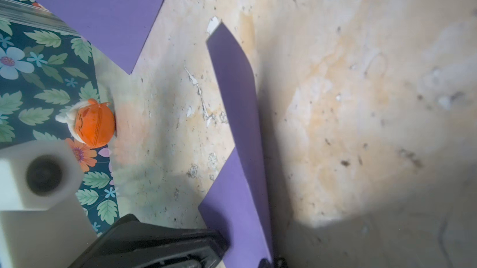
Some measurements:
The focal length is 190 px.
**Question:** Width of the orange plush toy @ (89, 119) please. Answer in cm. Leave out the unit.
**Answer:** 9.7

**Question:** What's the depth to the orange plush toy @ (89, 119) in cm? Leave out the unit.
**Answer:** 38.7

